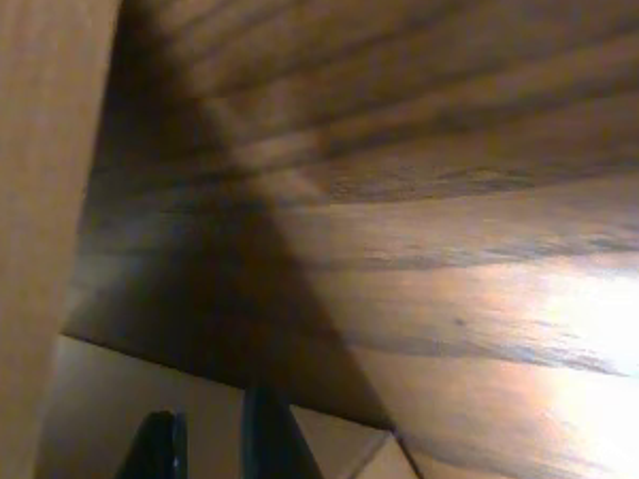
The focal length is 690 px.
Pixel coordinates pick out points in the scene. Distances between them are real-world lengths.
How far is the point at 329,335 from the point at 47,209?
0.060m

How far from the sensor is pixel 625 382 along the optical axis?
0.092m

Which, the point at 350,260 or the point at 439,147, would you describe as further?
the point at 350,260

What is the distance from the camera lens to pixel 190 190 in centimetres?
13.1

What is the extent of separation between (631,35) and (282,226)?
6.5 centimetres

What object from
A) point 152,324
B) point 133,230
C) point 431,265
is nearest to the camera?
point 431,265

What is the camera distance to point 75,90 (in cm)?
9.2

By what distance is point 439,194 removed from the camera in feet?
0.302

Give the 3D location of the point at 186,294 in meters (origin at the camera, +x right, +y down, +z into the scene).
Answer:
(-0.032, 0.013, 0.163)

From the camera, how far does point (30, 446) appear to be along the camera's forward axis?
0.291 feet

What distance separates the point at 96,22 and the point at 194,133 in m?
0.029

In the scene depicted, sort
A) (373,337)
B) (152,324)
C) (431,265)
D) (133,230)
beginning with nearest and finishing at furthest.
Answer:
(431,265) → (373,337) → (133,230) → (152,324)

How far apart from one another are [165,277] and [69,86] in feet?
0.264

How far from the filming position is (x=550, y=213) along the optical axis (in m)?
0.084

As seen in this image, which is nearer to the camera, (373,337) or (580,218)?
(580,218)

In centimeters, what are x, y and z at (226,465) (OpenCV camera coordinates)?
(-2.0, 4.8, 14.9)

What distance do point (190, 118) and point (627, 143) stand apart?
6.8cm

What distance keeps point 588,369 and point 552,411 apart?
0.48 inches

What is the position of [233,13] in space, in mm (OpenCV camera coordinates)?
(-12, -32, 95)

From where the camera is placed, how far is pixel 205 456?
156 mm

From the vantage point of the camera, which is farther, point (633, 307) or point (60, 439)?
point (60, 439)

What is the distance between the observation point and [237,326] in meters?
0.154

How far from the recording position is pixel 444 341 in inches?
4.36
